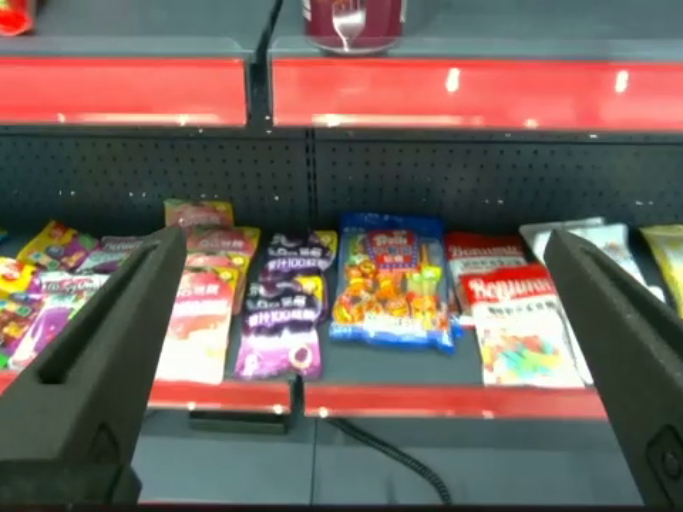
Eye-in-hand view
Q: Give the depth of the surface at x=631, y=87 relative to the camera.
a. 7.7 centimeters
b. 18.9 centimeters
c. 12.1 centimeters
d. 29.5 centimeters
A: d.
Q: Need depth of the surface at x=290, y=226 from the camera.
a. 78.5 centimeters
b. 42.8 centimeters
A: a.
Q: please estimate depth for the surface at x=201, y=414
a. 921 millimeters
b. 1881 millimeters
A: a.
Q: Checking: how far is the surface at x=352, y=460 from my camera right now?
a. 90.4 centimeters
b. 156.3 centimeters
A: a.
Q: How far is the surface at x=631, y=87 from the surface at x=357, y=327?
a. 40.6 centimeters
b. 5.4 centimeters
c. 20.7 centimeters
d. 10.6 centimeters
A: a.
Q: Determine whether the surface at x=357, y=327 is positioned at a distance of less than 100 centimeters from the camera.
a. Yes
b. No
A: a.
